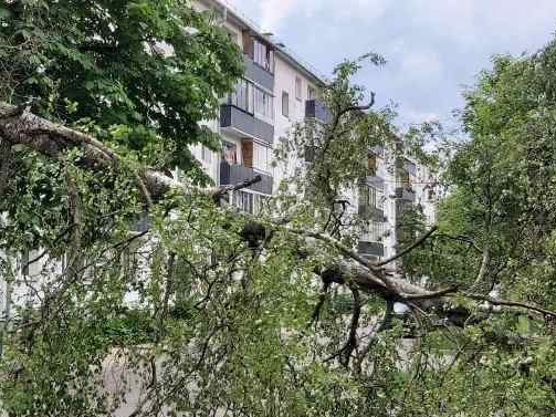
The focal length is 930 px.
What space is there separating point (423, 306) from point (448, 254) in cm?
422

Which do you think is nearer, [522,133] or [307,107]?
[522,133]

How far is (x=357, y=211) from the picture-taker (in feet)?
36.6

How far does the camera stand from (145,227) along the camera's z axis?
6441mm

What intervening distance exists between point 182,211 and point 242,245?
0.45 metres

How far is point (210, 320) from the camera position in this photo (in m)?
5.82

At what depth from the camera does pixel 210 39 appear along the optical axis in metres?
17.8

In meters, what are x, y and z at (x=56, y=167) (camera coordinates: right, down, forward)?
(-1.64, -0.31, 6.82)

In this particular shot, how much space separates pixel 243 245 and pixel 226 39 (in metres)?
12.6

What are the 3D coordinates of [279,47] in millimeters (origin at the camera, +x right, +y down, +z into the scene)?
(17, -7805, 45694)

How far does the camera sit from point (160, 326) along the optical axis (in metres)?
6.07

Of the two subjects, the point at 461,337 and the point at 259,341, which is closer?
the point at 259,341

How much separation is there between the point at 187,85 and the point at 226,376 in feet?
35.3

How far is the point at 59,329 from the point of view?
20.2 feet

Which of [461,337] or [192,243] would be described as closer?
[192,243]

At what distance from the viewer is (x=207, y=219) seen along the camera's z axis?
230 inches

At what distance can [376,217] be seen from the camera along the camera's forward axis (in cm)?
1138

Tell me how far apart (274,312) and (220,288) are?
439 millimetres

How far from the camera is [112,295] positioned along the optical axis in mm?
6160

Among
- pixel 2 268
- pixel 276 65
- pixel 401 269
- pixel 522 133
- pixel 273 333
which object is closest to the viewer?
pixel 273 333

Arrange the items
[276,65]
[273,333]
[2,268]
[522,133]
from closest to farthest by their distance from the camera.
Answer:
[273,333] < [2,268] < [522,133] < [276,65]

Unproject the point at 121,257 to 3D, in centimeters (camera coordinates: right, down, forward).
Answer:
(-108, 33, 632)

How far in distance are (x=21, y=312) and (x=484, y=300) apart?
343cm
